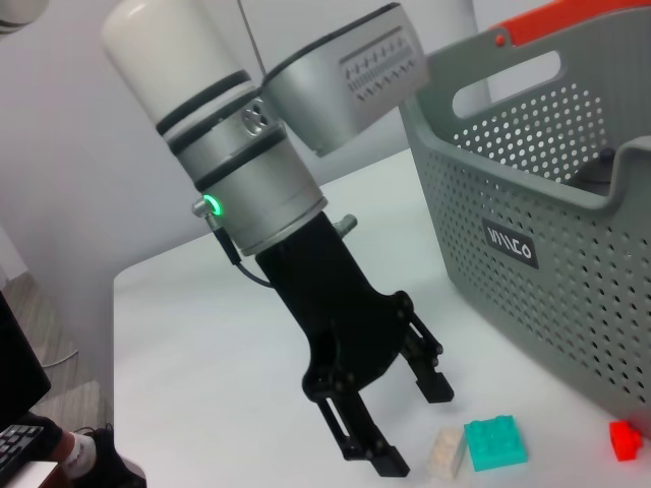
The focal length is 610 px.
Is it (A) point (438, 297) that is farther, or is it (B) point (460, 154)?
(A) point (438, 297)

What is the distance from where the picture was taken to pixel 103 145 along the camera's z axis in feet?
2.666

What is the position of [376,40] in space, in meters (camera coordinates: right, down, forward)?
(0.025, -0.113, 0.338)

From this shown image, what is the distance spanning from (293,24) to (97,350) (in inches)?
21.43

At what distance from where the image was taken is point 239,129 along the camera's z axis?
324 millimetres

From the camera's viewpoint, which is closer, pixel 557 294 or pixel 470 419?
pixel 557 294

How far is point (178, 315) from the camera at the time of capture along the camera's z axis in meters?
0.680

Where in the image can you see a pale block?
(445, 451)

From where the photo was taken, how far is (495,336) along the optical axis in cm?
48.2

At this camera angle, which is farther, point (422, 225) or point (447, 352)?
point (422, 225)

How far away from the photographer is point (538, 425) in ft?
1.294

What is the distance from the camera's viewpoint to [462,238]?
0.467 metres

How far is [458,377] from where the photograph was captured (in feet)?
1.492

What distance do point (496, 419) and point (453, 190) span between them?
0.520 feet

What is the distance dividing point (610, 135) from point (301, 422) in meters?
0.388

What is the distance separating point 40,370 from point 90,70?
0.406 m

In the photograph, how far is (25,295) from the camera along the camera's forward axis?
284.2cm

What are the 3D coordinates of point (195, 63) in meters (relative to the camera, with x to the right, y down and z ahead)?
(-0.070, -0.094, 0.319)
